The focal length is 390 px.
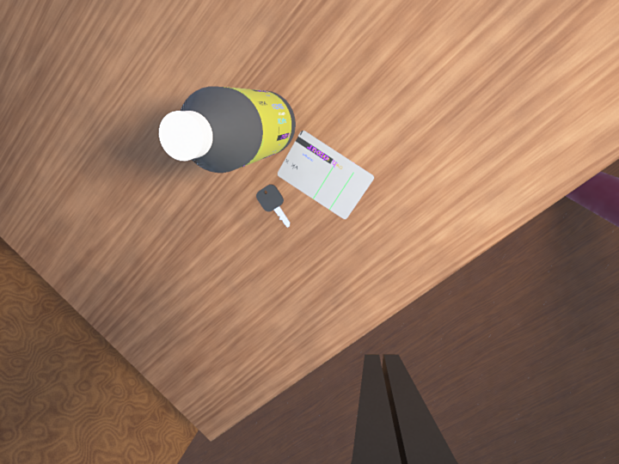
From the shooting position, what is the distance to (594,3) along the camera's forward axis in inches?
11.89

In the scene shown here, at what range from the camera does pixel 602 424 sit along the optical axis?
130.4cm

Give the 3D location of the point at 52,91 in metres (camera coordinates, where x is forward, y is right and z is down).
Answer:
(0.435, -0.287, -0.157)

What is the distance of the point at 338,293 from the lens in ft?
1.413

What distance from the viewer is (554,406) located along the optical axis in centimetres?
132.3

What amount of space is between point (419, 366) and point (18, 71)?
1.371 metres

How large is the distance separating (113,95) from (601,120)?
0.469 meters

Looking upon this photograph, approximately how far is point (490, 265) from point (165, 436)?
1.025 m

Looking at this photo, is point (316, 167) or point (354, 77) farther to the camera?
point (316, 167)

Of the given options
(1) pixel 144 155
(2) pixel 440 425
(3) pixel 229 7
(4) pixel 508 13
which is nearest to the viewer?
(4) pixel 508 13

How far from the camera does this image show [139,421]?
62.5 cm

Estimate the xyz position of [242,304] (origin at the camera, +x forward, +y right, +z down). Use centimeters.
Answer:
(46.5, -8.1, 8.7)

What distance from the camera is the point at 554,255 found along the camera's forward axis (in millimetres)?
1172

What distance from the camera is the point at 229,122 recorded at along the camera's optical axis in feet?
0.869

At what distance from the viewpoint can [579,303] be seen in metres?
1.199

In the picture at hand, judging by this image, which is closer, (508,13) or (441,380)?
(508,13)

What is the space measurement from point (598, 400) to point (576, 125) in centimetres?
136.1
